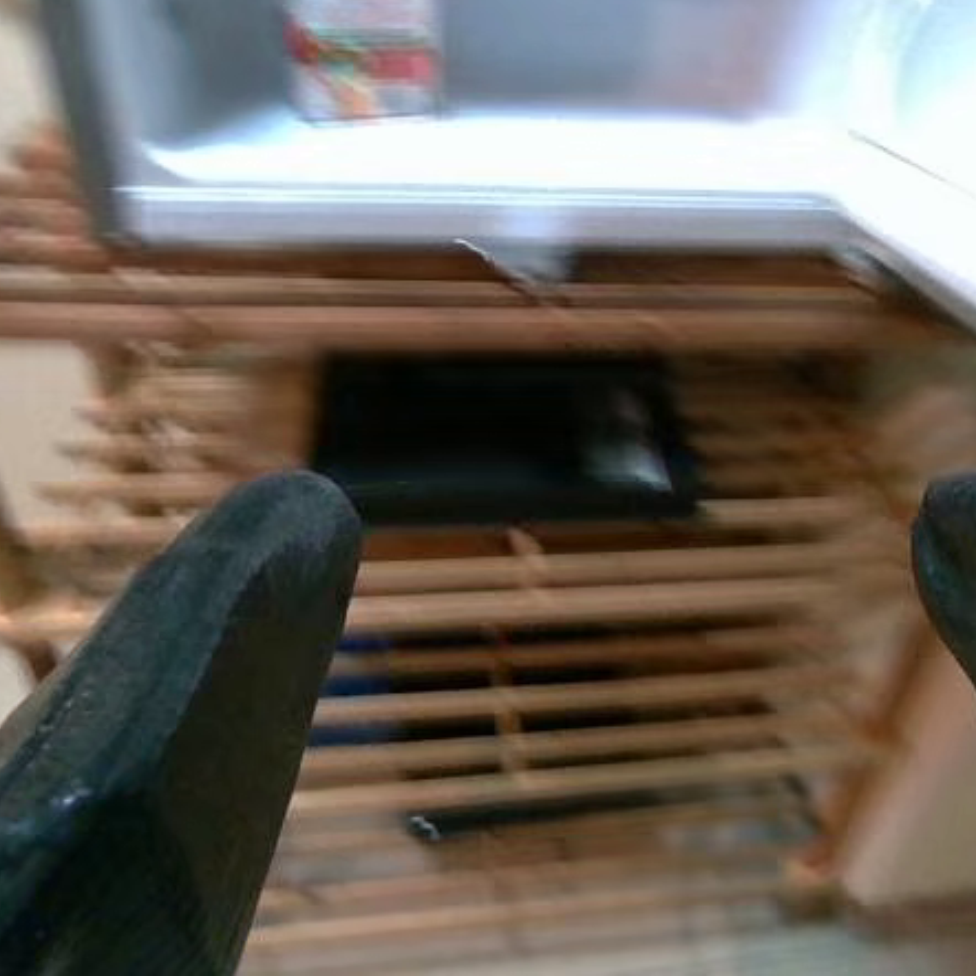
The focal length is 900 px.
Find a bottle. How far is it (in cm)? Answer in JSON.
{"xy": [361, 5], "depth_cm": 45.5}
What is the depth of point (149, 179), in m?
0.415
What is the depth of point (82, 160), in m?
0.405
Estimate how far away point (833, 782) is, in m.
0.747
